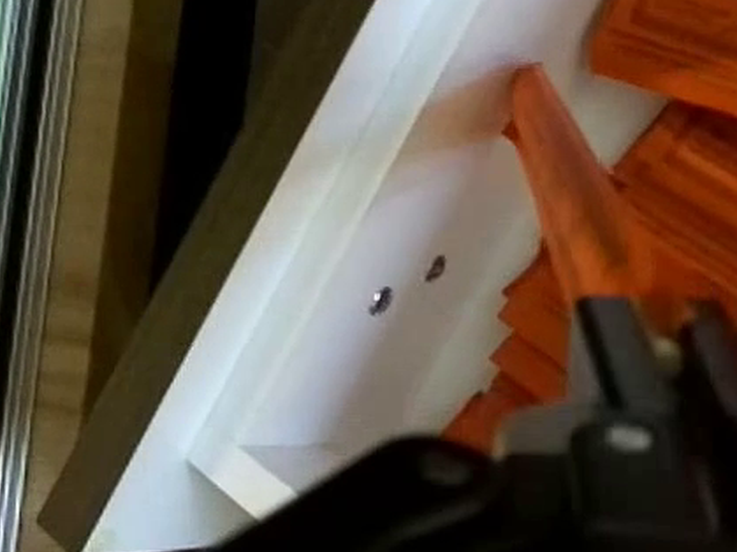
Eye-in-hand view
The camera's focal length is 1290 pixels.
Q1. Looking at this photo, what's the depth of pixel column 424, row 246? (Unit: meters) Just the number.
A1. 0.375

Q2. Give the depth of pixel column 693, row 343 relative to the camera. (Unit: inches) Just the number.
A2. 6.1

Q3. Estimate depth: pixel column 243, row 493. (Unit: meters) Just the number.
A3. 0.348

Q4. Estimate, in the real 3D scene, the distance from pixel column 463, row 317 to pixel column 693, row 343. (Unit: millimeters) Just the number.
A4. 253

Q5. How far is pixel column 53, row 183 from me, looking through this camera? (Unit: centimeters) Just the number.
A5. 48.5

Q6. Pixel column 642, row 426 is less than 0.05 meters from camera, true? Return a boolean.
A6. false

